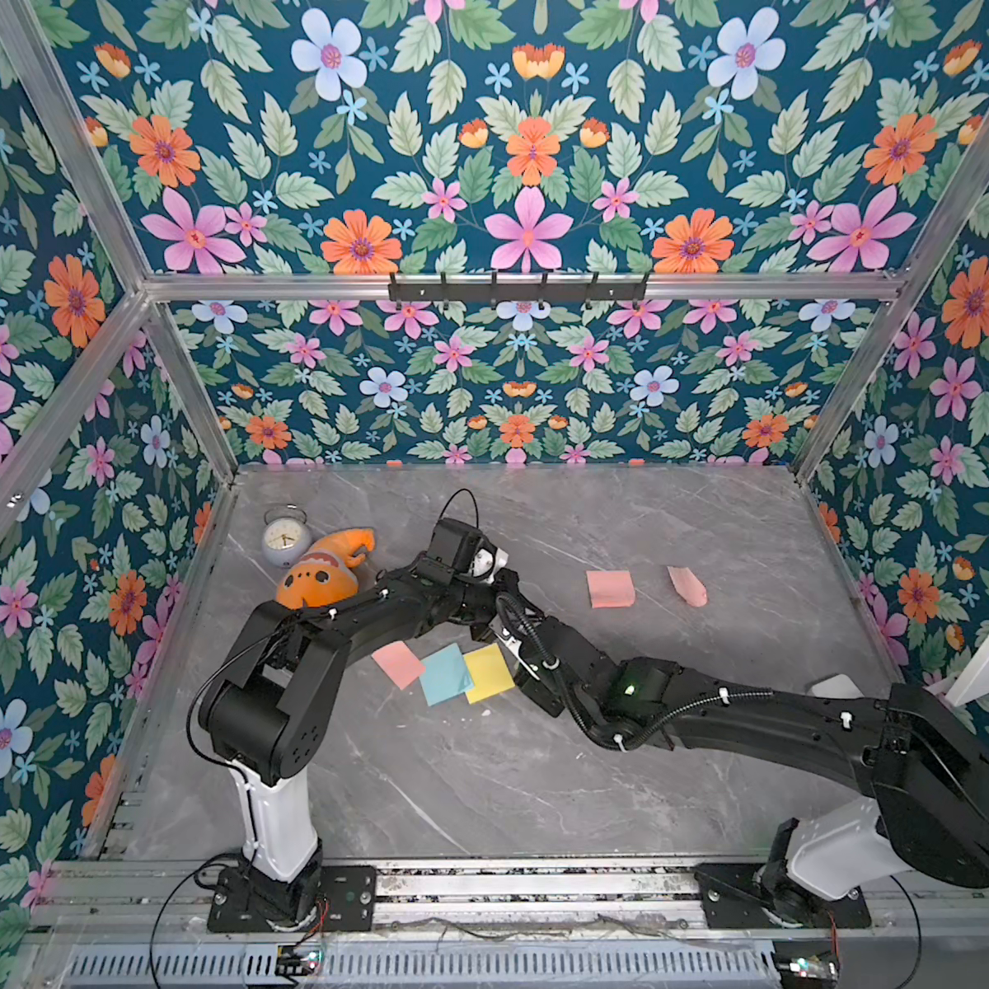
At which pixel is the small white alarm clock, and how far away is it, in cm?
(288, 538), 106.5 cm
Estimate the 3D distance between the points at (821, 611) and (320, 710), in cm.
87.0
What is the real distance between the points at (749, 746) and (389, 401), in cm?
86.0
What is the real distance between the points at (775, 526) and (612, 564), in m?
0.332
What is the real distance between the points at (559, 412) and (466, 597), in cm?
51.1
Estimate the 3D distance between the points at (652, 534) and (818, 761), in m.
0.677
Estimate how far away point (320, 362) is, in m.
1.075
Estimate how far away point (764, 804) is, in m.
0.829
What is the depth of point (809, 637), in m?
0.985
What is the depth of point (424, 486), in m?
1.202
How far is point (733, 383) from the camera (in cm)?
111.5
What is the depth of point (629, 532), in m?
1.131
